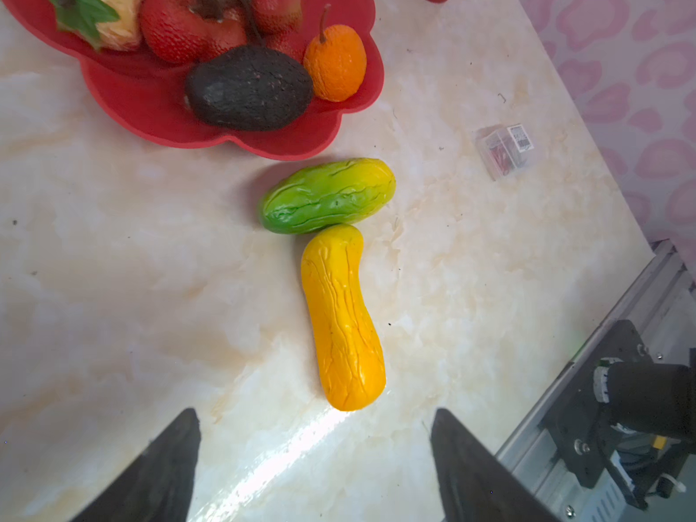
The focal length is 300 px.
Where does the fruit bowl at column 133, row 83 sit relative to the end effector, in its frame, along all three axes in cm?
left: 11.6 / up: 9.4 / forward: 16.2
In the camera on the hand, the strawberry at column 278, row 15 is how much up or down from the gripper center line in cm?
up: 13.5
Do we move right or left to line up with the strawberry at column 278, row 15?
left
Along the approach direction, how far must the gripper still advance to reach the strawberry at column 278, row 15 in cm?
19.7
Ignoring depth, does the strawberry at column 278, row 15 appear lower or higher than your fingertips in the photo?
higher
